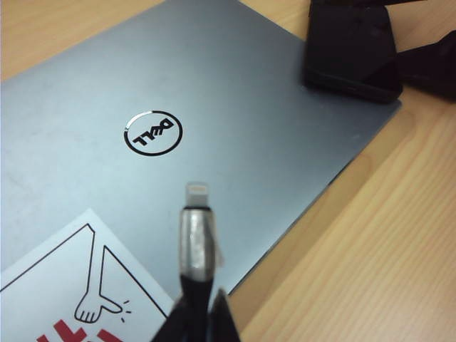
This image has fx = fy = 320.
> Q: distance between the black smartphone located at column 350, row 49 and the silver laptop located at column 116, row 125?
19.8cm
